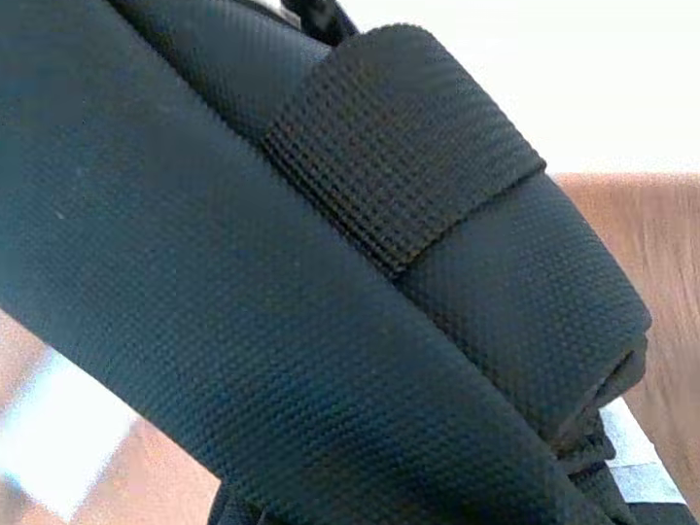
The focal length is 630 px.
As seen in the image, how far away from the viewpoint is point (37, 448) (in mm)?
730

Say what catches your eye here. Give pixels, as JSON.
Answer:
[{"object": "black bag", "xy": [238, 308]}]

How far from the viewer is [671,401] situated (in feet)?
2.593

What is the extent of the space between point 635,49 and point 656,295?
306 millimetres

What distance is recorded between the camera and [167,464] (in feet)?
2.559

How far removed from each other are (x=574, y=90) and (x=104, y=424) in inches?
26.38

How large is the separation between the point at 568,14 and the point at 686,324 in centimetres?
42.0

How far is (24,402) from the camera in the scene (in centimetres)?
73.3

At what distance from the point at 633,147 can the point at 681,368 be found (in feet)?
0.978

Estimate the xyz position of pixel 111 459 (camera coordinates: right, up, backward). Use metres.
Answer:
(-0.291, -0.242, -0.783)

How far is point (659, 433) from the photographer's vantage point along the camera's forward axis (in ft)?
2.560

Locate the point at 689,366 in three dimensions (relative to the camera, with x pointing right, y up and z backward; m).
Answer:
(0.447, -0.136, -0.793)

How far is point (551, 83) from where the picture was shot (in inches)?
29.15

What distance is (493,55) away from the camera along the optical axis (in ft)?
2.429

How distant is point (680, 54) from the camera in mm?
741
